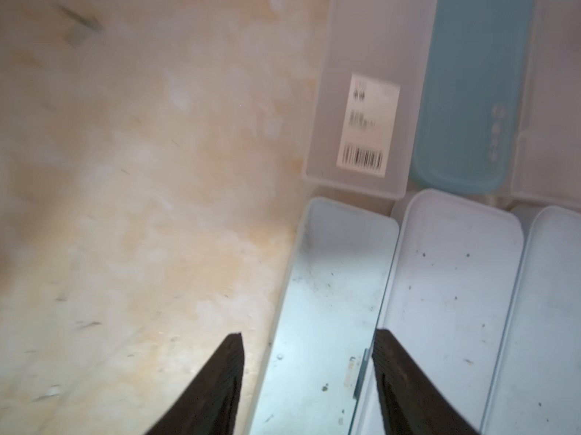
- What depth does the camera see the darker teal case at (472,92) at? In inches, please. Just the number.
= 6.8
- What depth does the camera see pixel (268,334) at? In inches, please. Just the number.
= 7.2
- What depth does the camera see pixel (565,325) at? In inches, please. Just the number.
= 6.5
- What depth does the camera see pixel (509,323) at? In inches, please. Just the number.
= 6.4
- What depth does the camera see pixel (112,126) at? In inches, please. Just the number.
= 6.8
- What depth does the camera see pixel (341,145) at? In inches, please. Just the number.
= 6.4
